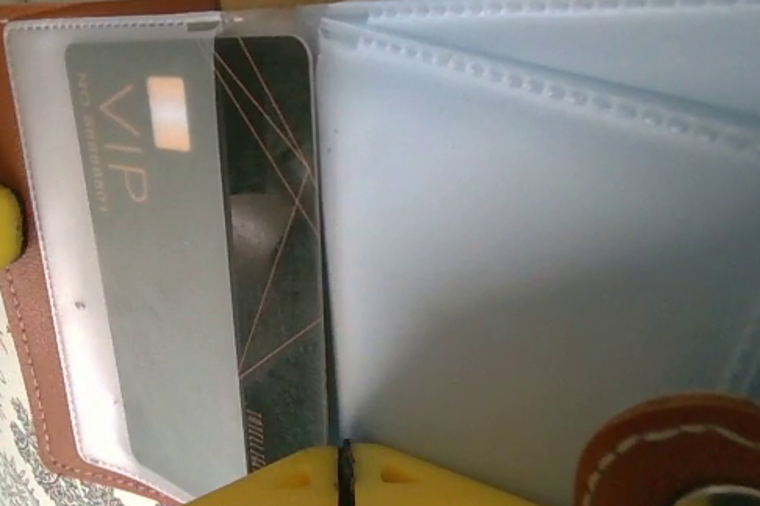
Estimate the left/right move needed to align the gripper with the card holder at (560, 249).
right by 2.2 cm

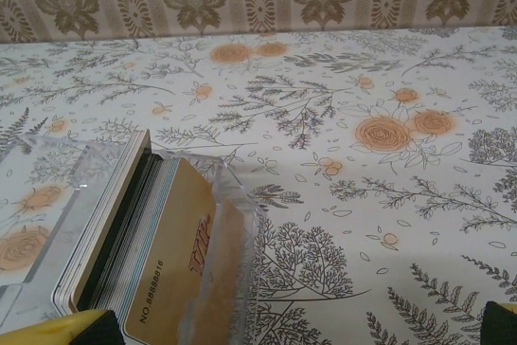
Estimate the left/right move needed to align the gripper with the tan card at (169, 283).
left by 5.2 cm

